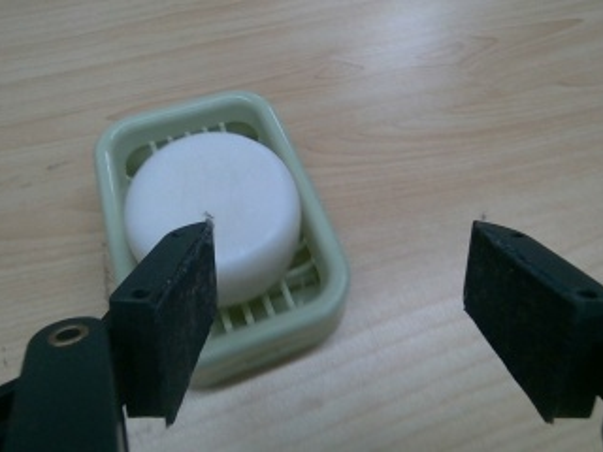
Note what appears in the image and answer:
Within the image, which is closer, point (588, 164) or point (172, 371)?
point (172, 371)

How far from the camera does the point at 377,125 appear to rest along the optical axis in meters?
0.234

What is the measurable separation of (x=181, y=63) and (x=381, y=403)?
222mm

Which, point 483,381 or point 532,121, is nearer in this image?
point 483,381

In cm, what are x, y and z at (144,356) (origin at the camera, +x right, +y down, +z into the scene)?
(-2.7, 2.2, 6.9)

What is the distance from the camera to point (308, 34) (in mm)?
270

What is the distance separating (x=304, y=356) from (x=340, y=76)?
0.169 m

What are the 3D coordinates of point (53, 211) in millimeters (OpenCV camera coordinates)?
(-123, -7, 201)

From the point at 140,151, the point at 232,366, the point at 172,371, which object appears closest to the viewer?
the point at 172,371

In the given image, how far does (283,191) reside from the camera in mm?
155

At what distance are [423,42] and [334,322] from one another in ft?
0.670

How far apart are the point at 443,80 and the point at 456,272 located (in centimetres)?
12.9

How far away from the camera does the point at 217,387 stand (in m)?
0.165

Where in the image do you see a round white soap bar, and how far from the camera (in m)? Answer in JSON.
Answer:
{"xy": [213, 211], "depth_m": 0.150}

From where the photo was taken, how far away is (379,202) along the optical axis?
8.25 inches

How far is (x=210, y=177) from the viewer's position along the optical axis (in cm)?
15.6

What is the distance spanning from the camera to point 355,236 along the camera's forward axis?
0.200 m

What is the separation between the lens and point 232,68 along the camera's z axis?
0.828 ft

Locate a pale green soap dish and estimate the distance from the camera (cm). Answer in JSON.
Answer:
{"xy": [317, 245], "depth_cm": 16.1}
